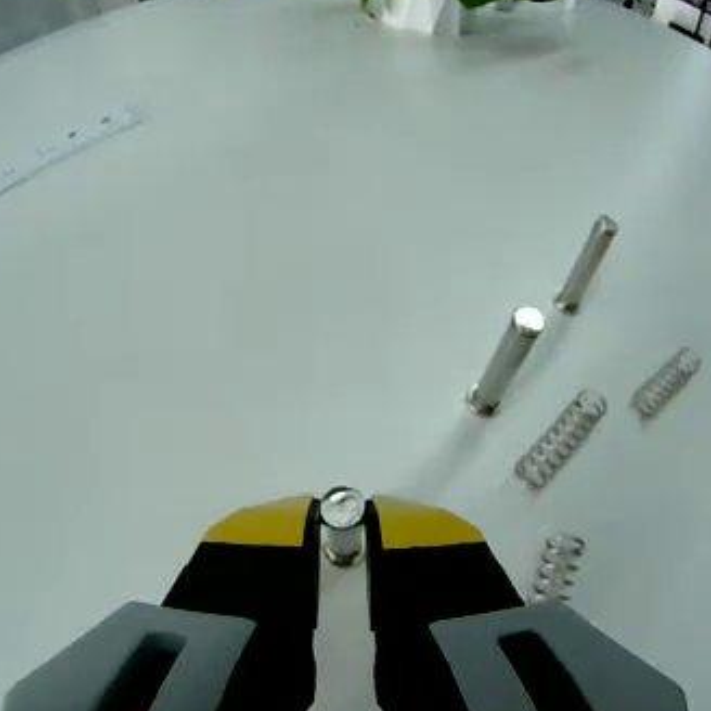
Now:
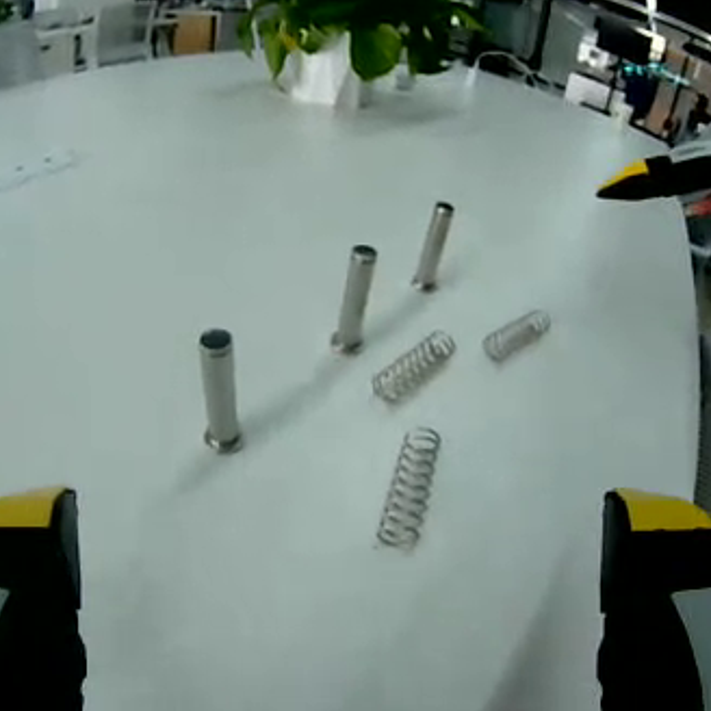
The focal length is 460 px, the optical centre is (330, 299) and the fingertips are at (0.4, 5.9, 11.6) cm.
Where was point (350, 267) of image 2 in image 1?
[505, 335]
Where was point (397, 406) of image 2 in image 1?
[539, 492]
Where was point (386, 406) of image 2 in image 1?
[528, 493]
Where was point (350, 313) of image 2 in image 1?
[497, 375]
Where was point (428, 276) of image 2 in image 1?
[573, 296]
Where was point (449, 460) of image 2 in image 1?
[593, 559]
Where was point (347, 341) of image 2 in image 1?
[487, 402]
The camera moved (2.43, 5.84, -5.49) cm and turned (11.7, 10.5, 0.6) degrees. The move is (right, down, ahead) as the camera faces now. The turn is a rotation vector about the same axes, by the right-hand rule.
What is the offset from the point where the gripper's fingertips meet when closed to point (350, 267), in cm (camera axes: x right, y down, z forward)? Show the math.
Match in image 1: (505, 335)
Lens distortion: small
Without the rotation = (505, 335) rotated by (-11.7, -10.5, -0.6) degrees = (419, 427)
Shift in y = 427 - 267 = 160 px
Pixels from centre = 427 - 299 = 128 px
Depth = (focal length * move down - pixels from centre * move ahead) / shift = (460 * 5.84 - 128 * (-5.49)) / 160 = (2686.4 - (-702.72)) / 160 = 3389.12 / 160 = 21.2 cm
Right of the camera = (x - centre x) * depth / focal length = (350 - 330) * 21.2 / 460 = 0.9 cm
Down from the camera = (y - centre y) * depth / focal length = (267 - 299) * 21.2 / 460 = -1.5 cm
Offset = (right, down, depth) - fingertips = (0.9, -1.5, 21.2) - (0.4, 5.9, 11.6) = (0.5, -7.4, 9.6) cm
Between the fingers? no
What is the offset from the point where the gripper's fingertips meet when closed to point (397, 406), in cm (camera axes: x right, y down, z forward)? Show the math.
Match in image 1: (539, 492)
Lens distortion: too large to triangulate
Depth ~ 21.0 cm
Right of the camera ~ 3.2 cm
Down from the camera ~ 5.0 cm
Offset = (right, down, depth) - fingertips = (3.2, 5.0, 21.0) - (0.4, 5.9, 11.6) = (2.8, -0.9, 9.4) cm
Between the fingers? no
